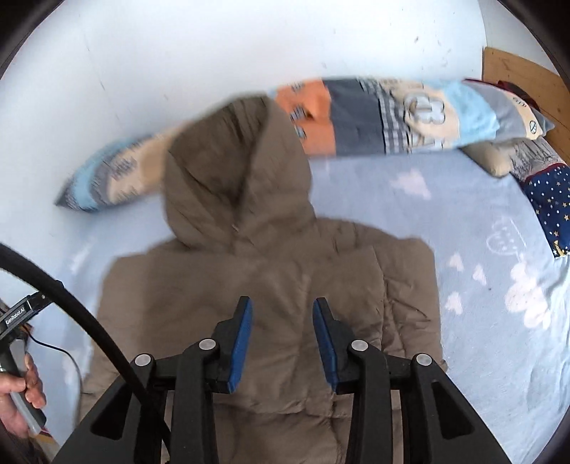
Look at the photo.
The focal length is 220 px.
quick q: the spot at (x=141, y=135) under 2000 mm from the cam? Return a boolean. true
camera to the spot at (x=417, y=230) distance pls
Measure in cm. Close to 30 cm.
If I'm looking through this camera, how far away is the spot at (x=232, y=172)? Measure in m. 0.39 m, roughly.
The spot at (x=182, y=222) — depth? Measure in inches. It's 14 in away.
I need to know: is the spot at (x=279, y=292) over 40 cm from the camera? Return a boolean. false
